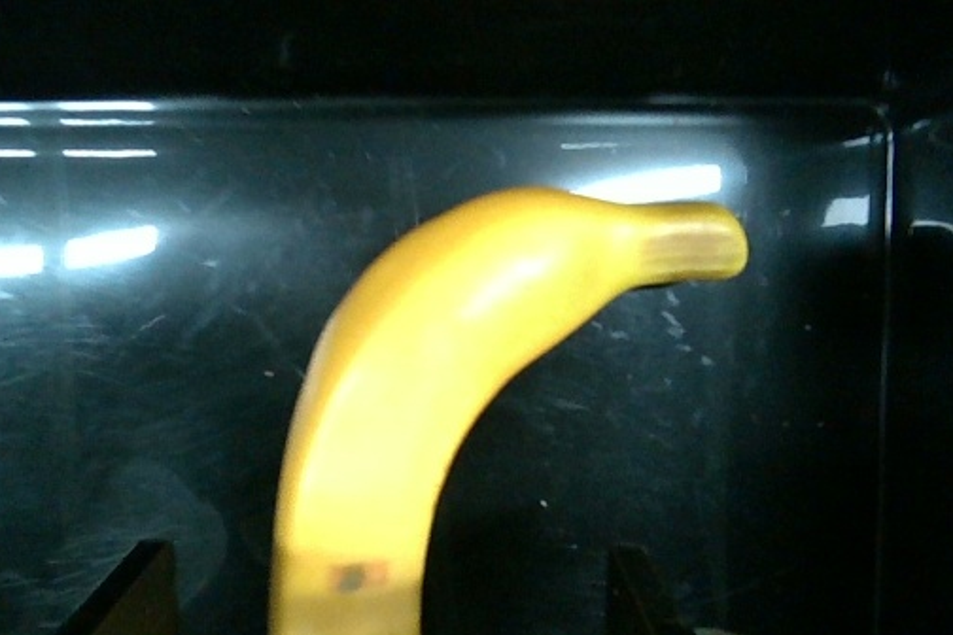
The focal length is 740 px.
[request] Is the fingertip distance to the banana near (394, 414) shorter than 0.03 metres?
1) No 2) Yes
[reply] 1
